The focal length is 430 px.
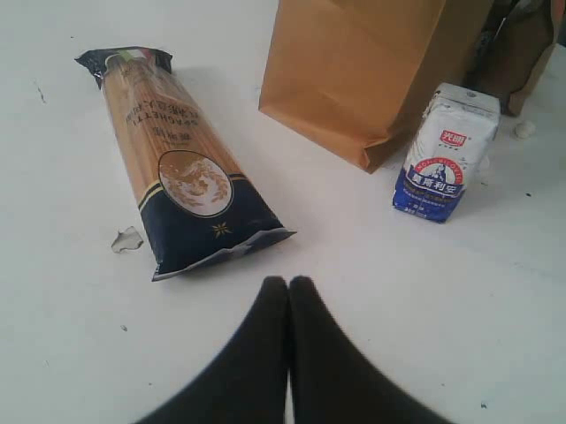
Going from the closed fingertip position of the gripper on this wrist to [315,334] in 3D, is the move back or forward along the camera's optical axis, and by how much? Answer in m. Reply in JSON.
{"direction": "back", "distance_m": 0.034}

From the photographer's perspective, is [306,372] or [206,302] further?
[206,302]

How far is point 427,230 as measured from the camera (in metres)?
0.357

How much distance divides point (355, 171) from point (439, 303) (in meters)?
0.146

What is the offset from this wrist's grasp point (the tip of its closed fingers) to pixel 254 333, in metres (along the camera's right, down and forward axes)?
(-0.007, -0.004, -0.034)

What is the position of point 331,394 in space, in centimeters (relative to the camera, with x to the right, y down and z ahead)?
(0.7, 3.1, 6.6)

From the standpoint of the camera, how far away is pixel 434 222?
0.364m

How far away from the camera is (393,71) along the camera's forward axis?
0.341 metres

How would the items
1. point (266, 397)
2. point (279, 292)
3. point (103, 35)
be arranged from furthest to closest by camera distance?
point (103, 35) → point (279, 292) → point (266, 397)

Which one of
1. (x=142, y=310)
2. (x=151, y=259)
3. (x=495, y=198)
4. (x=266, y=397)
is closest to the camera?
(x=266, y=397)

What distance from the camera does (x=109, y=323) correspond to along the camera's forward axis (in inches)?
10.18

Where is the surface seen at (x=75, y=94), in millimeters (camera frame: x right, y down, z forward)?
(-204, -96, 434)

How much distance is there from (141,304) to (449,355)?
0.193 m

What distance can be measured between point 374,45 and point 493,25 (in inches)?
9.62

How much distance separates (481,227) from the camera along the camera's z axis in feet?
1.208

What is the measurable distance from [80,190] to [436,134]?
0.888 ft

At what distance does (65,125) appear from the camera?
1.296 ft

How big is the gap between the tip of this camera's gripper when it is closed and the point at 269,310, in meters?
0.026

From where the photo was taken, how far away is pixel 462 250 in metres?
0.344

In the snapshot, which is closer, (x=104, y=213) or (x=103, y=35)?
(x=104, y=213)

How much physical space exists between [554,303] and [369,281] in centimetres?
13.5

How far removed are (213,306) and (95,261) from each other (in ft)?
0.283

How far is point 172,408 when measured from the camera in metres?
0.062

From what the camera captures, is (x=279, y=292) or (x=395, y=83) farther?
(x=395, y=83)

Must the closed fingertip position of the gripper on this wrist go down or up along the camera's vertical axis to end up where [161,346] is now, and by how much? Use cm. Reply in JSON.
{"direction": "down", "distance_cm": 5.7}

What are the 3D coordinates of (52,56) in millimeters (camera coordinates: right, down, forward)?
(-251, -148, 481)

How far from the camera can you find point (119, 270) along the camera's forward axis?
0.288 meters
